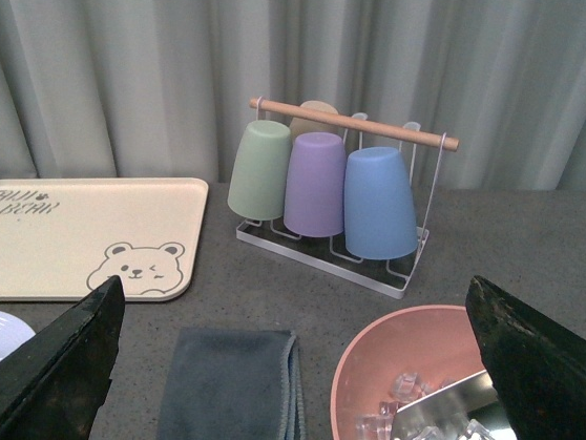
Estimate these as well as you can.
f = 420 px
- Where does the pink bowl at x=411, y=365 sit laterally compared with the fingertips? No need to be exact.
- 12 centimetres to the right
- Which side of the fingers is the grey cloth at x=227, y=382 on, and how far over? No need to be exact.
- 3 centimetres to the left
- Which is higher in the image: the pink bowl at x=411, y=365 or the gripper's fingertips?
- the gripper's fingertips
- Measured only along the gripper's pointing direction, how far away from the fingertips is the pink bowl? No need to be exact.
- around 15 centimetres
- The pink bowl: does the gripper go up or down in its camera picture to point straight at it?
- down
